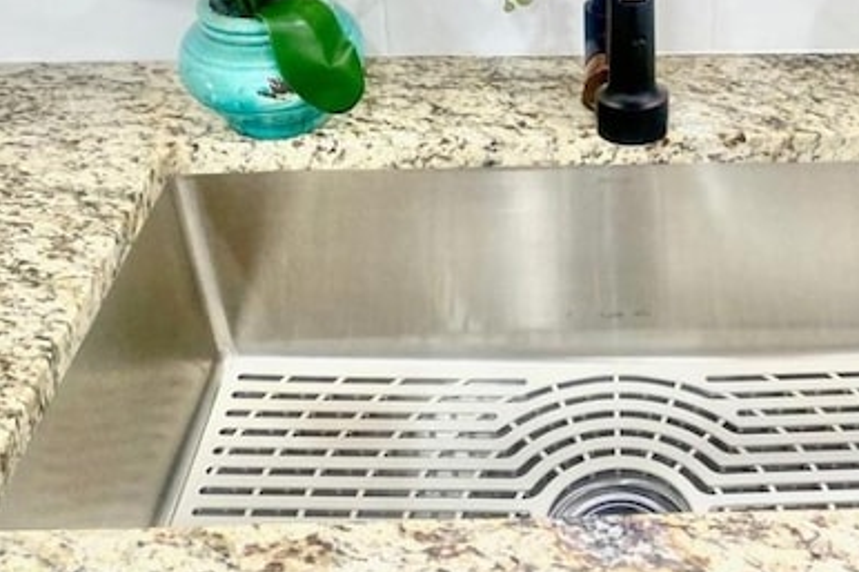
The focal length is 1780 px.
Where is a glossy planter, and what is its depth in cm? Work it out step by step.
Location: (248, 70)
Endpoints: (190, 27), (319, 125)
Apparent span = sqrt((319 - 190)^2 + (125 - 27)^2) = 162 px
Real span: about 11.7 cm
Depth = focal length * real span / apparent span = 1780 * 11.7 / 162 = 128.6 cm
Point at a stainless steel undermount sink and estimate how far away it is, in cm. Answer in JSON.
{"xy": [613, 350], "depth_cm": 137.4}
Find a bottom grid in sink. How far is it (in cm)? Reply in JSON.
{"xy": [606, 435], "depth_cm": 129.4}
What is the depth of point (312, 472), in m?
1.251
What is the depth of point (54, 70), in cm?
141.8
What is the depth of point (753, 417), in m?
1.308
